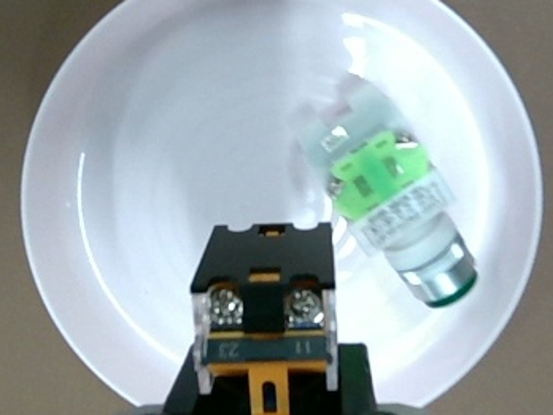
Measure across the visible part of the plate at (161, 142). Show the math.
Real span ≈ 18.2 cm
Edges: (23, 176), (541, 179)
Span in the image = √((541 - 23)² + (179 - 176)²) = 518 px
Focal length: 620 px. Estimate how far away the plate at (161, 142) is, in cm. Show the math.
Distance = focal length × real span / span in the image = 620 × 18.2 / 518 = 21.8 cm
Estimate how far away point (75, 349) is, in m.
0.224
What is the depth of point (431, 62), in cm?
22.0
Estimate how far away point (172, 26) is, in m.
0.212
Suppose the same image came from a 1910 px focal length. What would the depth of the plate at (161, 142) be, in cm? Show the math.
Distance = focal length × real span / span in the image = 1910 × 18.2 / 518 = 67.1 cm
